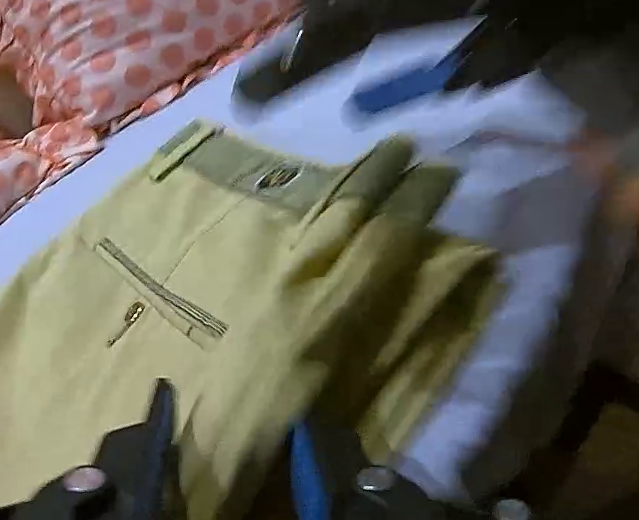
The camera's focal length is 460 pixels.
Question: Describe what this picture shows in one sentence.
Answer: A yellow-green pair of trousers or similar garment lies partly bunched on a white surface, with black and blue gripper jaws around it and a polka-dot fabric item in the corner.

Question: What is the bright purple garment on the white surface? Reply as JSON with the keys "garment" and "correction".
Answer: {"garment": "what looks like a pair of trousers", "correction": "the garment is yellow-green, not bright purple"}

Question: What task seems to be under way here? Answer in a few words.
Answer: Folding or arranging a garment

Question: Between the spot at (x=349, y=438) and the welt back pocket at (x=160, y=287), how far is it? Measure in millimetres.
Answer: ~126 millimeters.

Question: Quick check: how far is the spot at (x=448, y=477) from the spot at (x=422, y=78)? Measure in millimetres.
Answer: ~174 millimeters.

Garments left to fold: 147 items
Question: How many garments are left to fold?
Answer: There are 147 items left to fold.

